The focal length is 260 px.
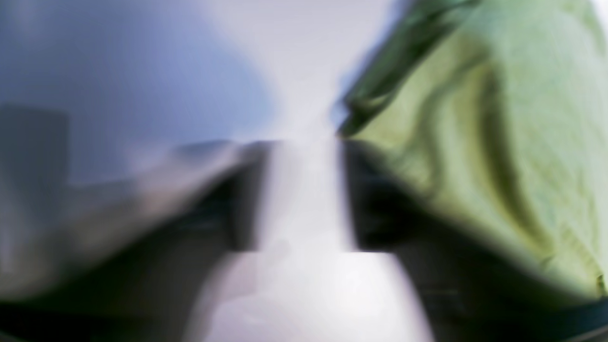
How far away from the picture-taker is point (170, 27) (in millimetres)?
118

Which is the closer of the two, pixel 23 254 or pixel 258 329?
pixel 23 254

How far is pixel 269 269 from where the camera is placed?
0.15 meters

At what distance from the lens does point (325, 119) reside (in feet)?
0.49

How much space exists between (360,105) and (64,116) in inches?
5.56

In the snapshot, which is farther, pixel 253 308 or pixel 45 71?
pixel 253 308

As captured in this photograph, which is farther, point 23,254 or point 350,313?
point 350,313

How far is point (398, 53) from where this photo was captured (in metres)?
0.16

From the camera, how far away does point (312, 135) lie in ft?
0.49

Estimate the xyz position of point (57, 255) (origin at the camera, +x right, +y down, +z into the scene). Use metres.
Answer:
(-0.105, 0.036, 0.111)

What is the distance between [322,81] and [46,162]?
132mm

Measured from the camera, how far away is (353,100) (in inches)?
6.12

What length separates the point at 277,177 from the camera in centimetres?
14.4

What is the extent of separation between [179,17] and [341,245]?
14.6 centimetres

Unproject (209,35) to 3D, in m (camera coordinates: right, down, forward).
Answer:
(-0.045, -0.065, 0.125)

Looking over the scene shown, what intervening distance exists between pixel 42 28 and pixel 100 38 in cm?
1.9

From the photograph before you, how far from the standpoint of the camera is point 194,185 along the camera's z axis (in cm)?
12.8

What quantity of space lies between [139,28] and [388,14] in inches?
5.42

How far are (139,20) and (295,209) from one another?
11.5 cm

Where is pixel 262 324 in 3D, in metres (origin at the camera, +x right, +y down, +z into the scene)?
(-0.024, 0.088, 0.148)

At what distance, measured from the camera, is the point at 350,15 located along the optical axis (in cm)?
15.3
